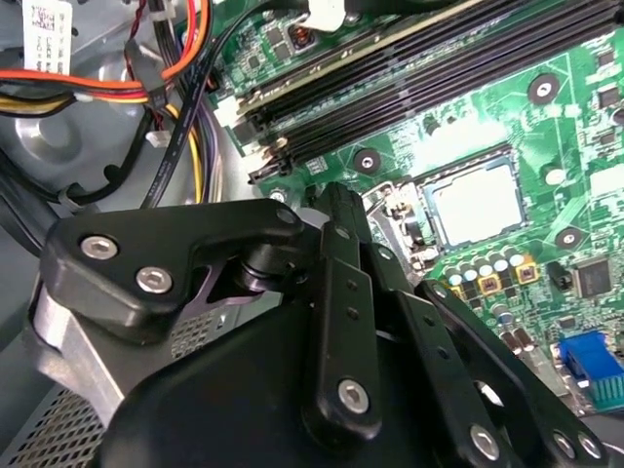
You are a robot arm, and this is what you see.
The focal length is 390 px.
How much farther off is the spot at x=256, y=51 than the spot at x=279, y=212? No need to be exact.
Roughly 4 cm farther from the camera.
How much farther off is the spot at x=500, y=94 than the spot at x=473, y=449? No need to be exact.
Roughly 9 cm farther from the camera.
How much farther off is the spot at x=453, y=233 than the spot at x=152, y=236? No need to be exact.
Roughly 10 cm farther from the camera.
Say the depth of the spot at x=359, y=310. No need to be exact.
I'd estimate 9 cm.
